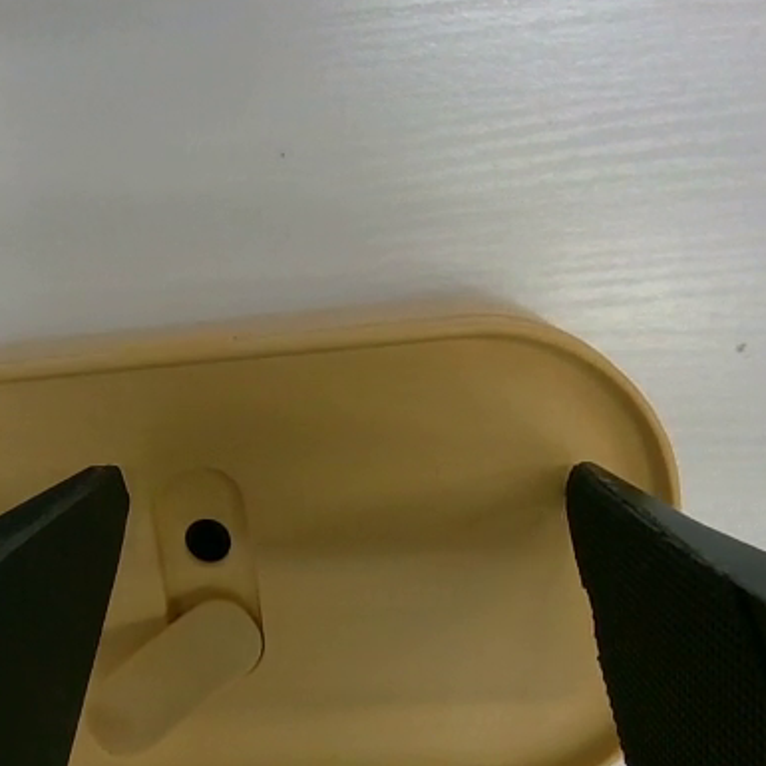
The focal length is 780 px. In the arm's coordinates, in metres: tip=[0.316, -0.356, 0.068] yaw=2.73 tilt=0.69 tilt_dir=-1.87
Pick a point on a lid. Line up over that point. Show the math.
Lid: pixel (349, 617)
Spot straight below the gripper: (340, 482)
Error right in the picture ≈ 0.002 m
Error up in the picture ≈ -0.029 m
Picture right, in the arm's axes = (cos(yaw), sin(yaw)) = (cos(2.73), sin(2.73)) = (-0.916, 0.400)
Picture up, in the arm's axes = (-sin(yaw), cos(yaw)) = (-0.400, -0.916)
Move = error right × picture right + error up × picture up = 0.002 × (-0.916, 0.400) + (-0.029) × (-0.400, -0.916) = (0.010, 0.027) m
Goal = tip + move = (0.316, -0.356) + (0.010, 0.027) = (0.326, -0.329) m
Distance to move = √(0.010² + 0.027²) = 0.029 m
Lined up before moving (within 0.02 m)? 0.029 ≥ 0.02, so no
